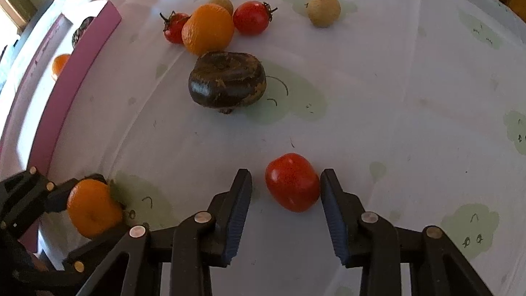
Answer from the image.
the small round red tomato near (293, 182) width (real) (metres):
0.025
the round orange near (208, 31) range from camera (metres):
0.134
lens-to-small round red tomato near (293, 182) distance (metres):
0.105
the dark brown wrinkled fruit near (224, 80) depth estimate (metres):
0.115
